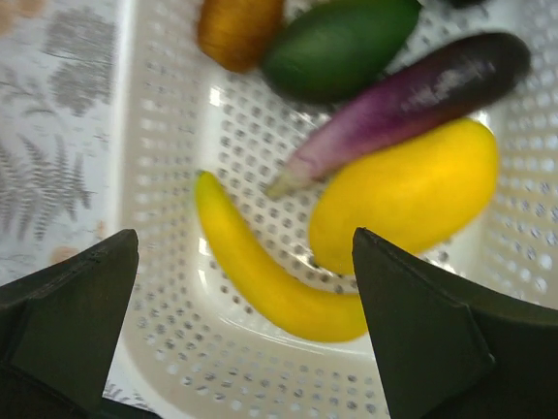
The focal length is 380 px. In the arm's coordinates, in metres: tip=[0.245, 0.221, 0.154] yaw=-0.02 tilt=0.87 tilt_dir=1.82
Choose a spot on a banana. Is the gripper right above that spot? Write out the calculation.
Banana: pixel (313, 314)
Where the gripper would land: (301, 208)
Error right in the picture ≈ 0.014 m
Error up in the picture ≈ -0.066 m
Picture right, in the arm's axes = (cos(yaw), sin(yaw)) = (cos(-0.02), sin(-0.02)) = (1.000, -0.020)
Picture up, in the arm's axes = (-sin(yaw), cos(yaw)) = (0.020, 1.000)
Move = error right · picture right + error up · picture up = 0.014 · (1.000, -0.020) + (-0.066) · (0.020, 1.000) = (0.013, -0.066) m
Target = tip + move = (0.245, 0.221) + (0.013, -0.066) = (0.258, 0.155) m
Distance to move = √(0.013² + (-0.066)²) = 0.067 m
Lined up (within 0.02 m)? 0.067 ≥ 0.02, so no
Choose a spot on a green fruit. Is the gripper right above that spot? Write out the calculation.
Green fruit: pixel (335, 49)
Where the gripper would land: (301, 208)
Error right in the picture ≈ 0.028 m
Error up in the picture ≈ 0.093 m
Picture right, in the arm's axes = (cos(yaw), sin(yaw)) = (cos(-0.02), sin(-0.02)) = (1.000, -0.020)
Picture up, in the arm's axes = (-sin(yaw), cos(yaw)) = (0.020, 1.000)
Move = error right · picture right + error up · picture up = 0.028 · (1.000, -0.020) + 0.093 · (0.020, 1.000) = (0.030, 0.092) m
Target = tip + move = (0.245, 0.221) + (0.030, 0.092) = (0.275, 0.313) m
Distance to move = √(0.030² + 0.092²) = 0.097 m
Lined up (within 0.02 m)? 0.097 ≥ 0.02, so no
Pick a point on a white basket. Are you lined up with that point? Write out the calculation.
White basket: pixel (201, 356)
Where the gripper would land: (301, 208)
Error right in the picture ≈ -0.063 m
Error up in the picture ≈ -0.102 m
Picture right, in the arm's axes = (cos(yaw), sin(yaw)) = (cos(-0.02), sin(-0.02)) = (1.000, -0.020)
Picture up, in the arm's axes = (-sin(yaw), cos(yaw)) = (0.020, 1.000)
Move = error right · picture right + error up · picture up = -0.063 · (1.000, -0.020) + (-0.102) · (0.020, 1.000) = (-0.065, -0.101) m
Target = tip + move = (0.245, 0.221) + (-0.065, -0.101) = (0.180, 0.120) m
Distance to move = √((-0.065)² + (-0.101)²) = 0.120 m
Lined up (within 0.02 m)? 0.120 ≥ 0.02, so no
